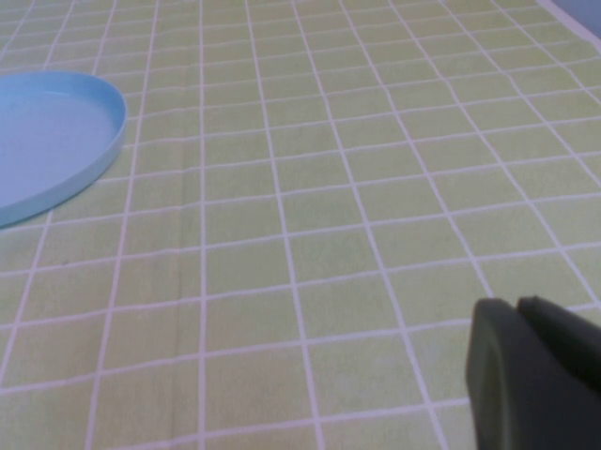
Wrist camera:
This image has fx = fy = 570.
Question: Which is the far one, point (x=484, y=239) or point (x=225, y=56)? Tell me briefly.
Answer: Point (x=225, y=56) is more distant.

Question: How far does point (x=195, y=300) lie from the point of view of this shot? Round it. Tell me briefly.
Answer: 31 centimetres.

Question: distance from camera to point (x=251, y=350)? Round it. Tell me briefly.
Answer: About 28 centimetres.

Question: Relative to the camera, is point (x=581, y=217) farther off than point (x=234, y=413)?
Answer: Yes

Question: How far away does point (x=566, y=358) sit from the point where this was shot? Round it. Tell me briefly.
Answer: Approximately 9 centimetres.

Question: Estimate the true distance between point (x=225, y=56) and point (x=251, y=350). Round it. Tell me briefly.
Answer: Just about 34 centimetres.

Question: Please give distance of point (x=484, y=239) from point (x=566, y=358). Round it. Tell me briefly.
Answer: Close to 24 centimetres.

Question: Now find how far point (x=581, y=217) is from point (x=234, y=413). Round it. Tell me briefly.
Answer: About 23 centimetres apart.

